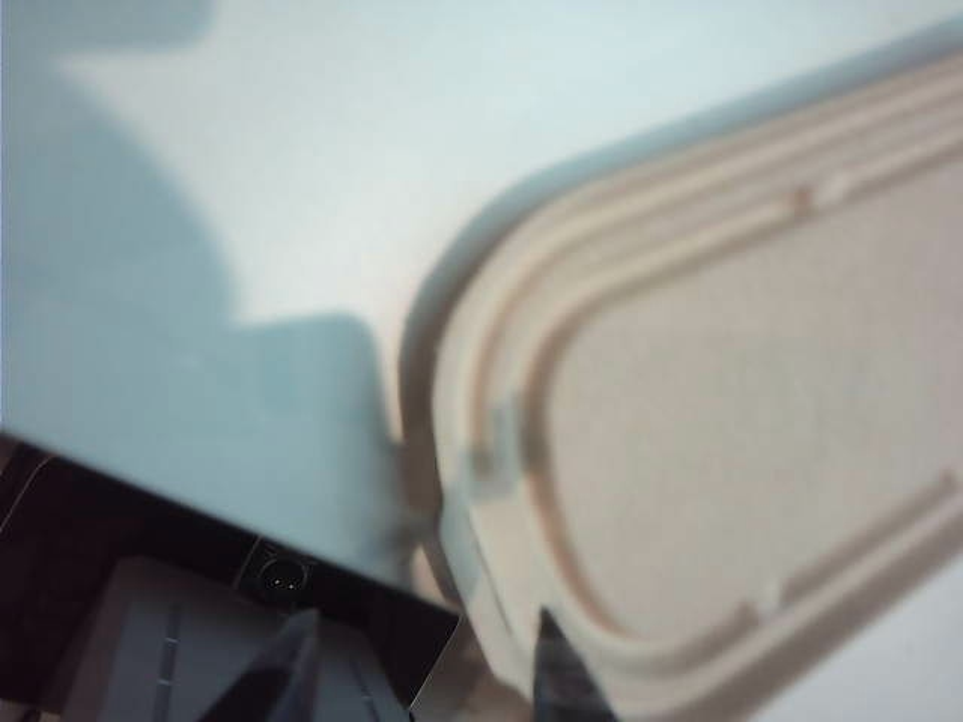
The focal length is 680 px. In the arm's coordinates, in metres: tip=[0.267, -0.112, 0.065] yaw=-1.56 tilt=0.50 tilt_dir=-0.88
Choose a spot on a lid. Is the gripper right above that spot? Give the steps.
Lid: pixel (723, 436)
Going straight down, the gripper lands at: (359, 510)
Offset right in the image ≈ 0.082 m
Offset up in the image ≈ 0.010 m
Image right, in the arm's axes = (cos(yaw), sin(yaw)) = (cos(-1.56), sin(-1.56)) = (0.011, -1.000)
Image up, in the arm's axes = (-sin(yaw), cos(yaw)) = (1.000, 0.011)
Move = offset right × image right + offset up × image up = 0.082 × (0.011, -1.000) + 0.010 × (1.000, 0.011) = (0.011, -0.082) m
Target = tip + move = (0.267, -0.112) + (0.011, -0.082) = (0.278, -0.194) m
Length of the move = √(0.011² + (-0.082)²) = 0.083 m
Lined up (within 0.02 m)? 0.083 ≥ 0.02, so no
